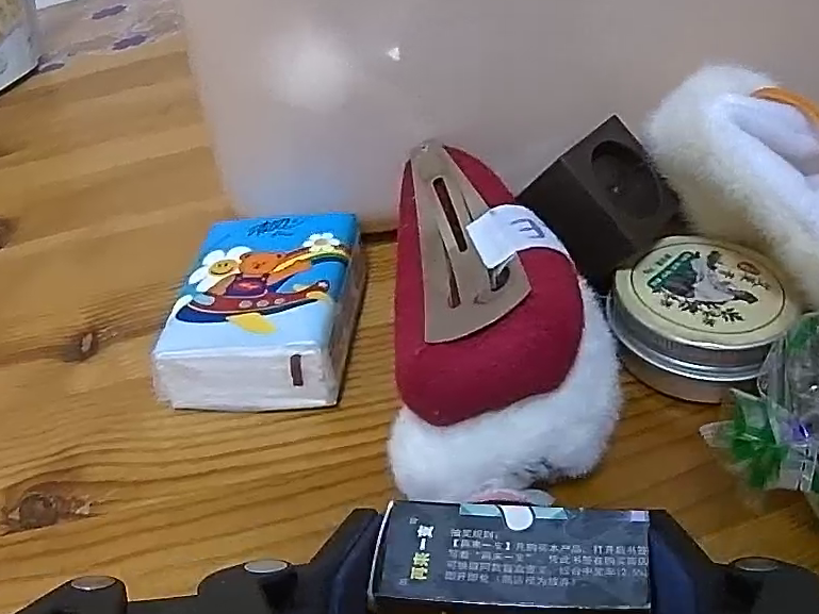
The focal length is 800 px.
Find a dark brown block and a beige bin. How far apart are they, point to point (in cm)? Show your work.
Dark brown block: pixel (606, 186), depth ≈ 21.1 cm
Beige bin: pixel (557, 4), depth ≈ 20.6 cm
Offset in the image plane ≈ 5.3 cm
Depth offset = 21.1 − 20.6 = 0.5 cm
Total distance = √(offset in the image plane² + depth offset²) = √(5.3² + 0.5²) = 5.3 cm
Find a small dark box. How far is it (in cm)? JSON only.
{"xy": [514, 601], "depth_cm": 13.3}
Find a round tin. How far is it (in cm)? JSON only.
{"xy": [690, 314], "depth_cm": 19.9}
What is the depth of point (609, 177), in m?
0.213
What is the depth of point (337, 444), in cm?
19.2
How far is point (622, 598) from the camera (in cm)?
13.2
